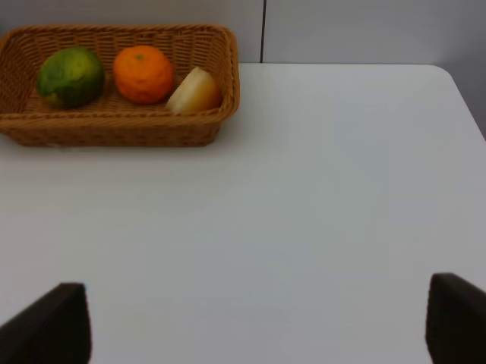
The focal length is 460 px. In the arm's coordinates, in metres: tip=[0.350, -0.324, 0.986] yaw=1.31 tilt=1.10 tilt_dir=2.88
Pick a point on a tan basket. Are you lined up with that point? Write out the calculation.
Tan basket: at (115, 129)
Where the gripper would land if lowered straight down: below the image
Offset right in the image ≈ -0.142 m
Offset up in the image ≈ 0.315 m
Image right, in the arm's axes = (cos(yaw), sin(yaw)) = (cos(1.31), sin(1.31)) = (0.258, 0.966)
Image up, in the arm's axes = (-sin(yaw), cos(yaw)) = (-0.966, 0.258)
Move = offset right × image right + offset up × image up = -0.142 × (0.258, 0.966) + 0.315 × (-0.966, 0.258) = (-0.341, -0.056) m
Goal = tip + move = (0.350, -0.324) + (-0.341, -0.056) = (0.009, -0.380) m
Distance to move = √((-0.341)² + (-0.056)²) = 0.346 m
Lined up (within 0.02 m)? 0.346 ≥ 0.02, so no
